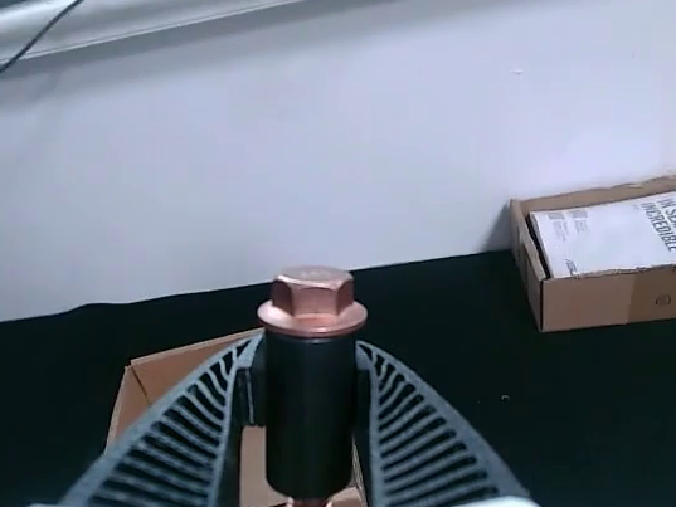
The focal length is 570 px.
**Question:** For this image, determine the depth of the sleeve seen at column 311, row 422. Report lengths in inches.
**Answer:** I'd estimate 4.6 in.

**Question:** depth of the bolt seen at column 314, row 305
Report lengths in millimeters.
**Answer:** I'd say 114 mm.

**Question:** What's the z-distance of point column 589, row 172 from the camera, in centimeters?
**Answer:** Close to 45.5 cm.

